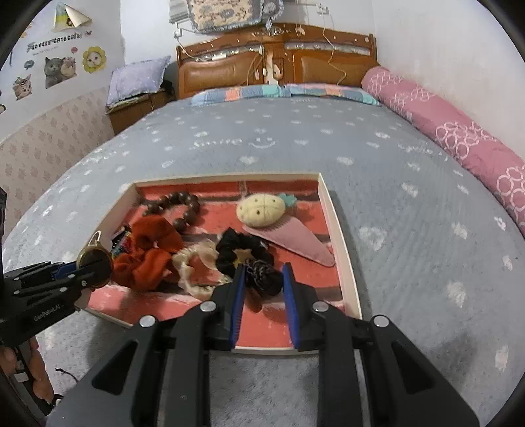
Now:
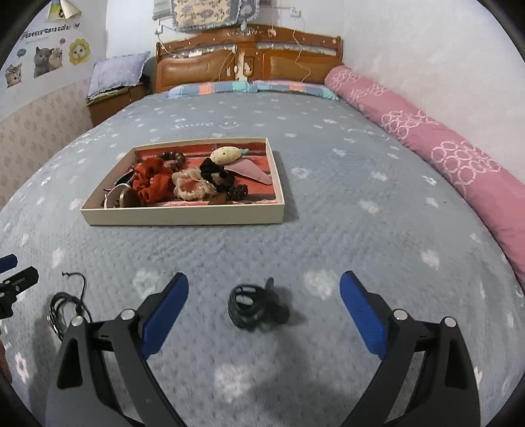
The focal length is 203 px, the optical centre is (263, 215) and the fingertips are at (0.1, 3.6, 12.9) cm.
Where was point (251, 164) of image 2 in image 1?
[301, 228]
